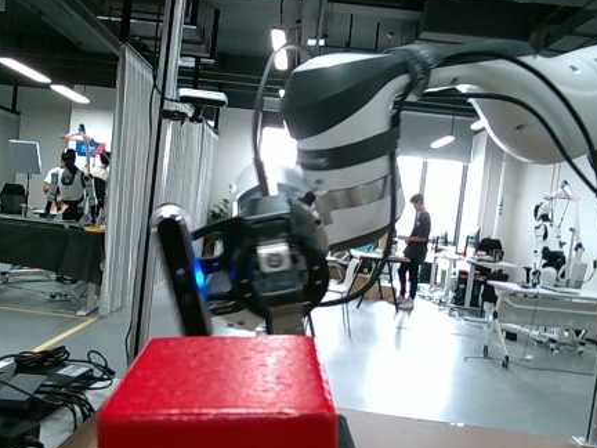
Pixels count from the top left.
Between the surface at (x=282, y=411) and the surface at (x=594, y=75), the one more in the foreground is the surface at (x=282, y=411).
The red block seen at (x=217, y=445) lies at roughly 10.9 centimeters from the camera.
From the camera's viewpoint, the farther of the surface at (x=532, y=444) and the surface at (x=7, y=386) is the surface at (x=532, y=444).
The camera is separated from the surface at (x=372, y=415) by 138.4 centimeters.
